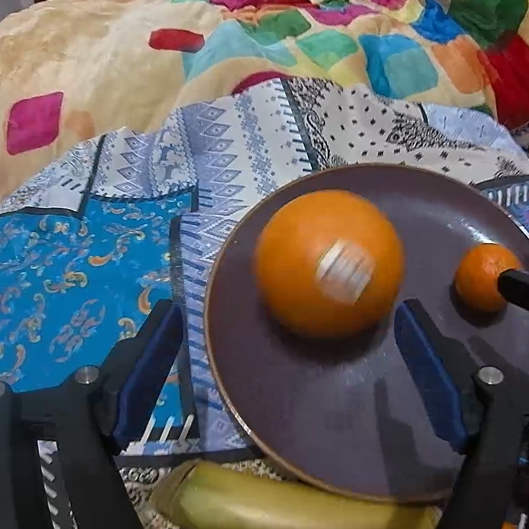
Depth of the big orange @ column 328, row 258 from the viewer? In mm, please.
It's roughly 134 millimeters from the lens.
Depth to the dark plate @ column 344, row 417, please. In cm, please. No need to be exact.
I'd estimate 14 centimeters.
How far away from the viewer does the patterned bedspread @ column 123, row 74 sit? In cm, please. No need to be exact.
The depth is 38 centimeters.
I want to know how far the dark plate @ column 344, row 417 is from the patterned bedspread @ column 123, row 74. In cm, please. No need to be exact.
Estimated: 43 centimeters.
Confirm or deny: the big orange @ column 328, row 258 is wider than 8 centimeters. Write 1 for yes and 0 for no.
0
